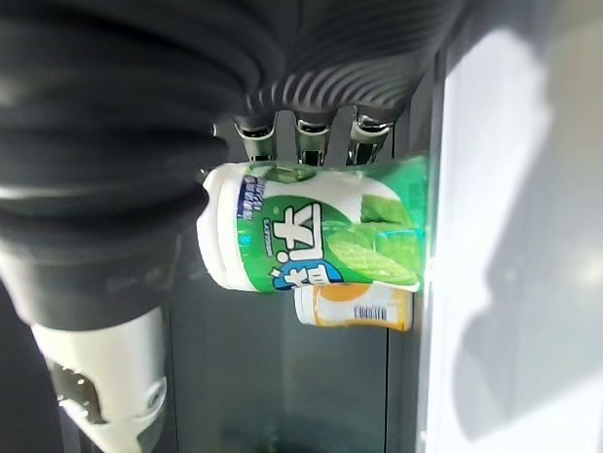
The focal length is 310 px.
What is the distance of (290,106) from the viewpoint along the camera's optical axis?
0.273 feet

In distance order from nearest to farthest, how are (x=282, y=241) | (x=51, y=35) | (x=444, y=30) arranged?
(x=51, y=35) < (x=444, y=30) < (x=282, y=241)

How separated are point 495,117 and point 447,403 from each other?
0.292ft

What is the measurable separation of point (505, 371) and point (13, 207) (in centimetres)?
9.1

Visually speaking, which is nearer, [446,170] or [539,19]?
[539,19]

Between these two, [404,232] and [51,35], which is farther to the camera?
[404,232]

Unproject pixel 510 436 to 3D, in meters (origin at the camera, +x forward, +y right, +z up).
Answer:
(0.082, 0.056, -0.057)

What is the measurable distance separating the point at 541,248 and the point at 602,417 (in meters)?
0.036

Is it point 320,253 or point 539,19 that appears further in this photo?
point 320,253

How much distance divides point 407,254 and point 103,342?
0.082m

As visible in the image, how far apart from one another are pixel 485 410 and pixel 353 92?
0.299ft

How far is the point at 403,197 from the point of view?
0.093m

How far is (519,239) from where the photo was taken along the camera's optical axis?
0.073 m

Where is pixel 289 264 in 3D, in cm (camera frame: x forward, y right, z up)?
(11.1, -0.4, -1.4)

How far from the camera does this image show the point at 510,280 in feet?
0.262

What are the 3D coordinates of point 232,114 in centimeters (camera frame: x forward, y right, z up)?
(5.7, -1.3, 2.0)

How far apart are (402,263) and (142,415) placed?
8.1cm

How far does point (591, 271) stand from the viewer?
62 millimetres

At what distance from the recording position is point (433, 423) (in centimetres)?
9.4

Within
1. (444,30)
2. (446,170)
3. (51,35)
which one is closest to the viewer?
(51,35)

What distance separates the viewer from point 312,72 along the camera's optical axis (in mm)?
68

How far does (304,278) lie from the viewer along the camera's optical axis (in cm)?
11.6

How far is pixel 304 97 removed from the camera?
8.0 centimetres
